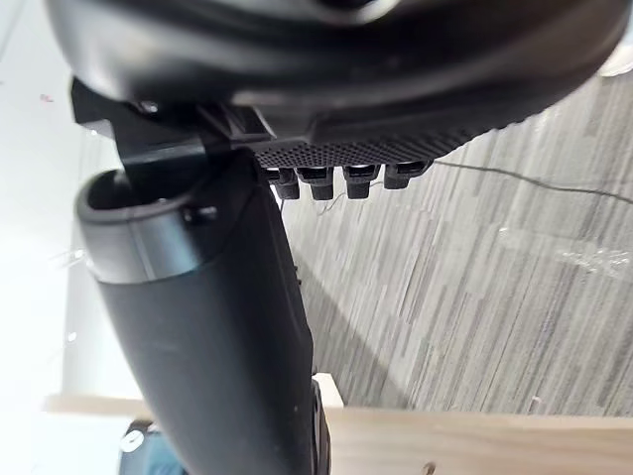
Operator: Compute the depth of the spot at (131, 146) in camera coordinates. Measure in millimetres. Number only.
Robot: 50
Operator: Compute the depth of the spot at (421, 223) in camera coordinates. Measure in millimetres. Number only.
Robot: 1301
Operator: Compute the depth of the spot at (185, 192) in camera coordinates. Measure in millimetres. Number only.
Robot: 48
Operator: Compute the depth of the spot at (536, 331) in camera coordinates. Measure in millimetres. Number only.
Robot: 757
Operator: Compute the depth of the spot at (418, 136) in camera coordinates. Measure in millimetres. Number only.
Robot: 62
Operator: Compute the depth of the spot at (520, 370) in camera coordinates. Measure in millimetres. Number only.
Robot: 776
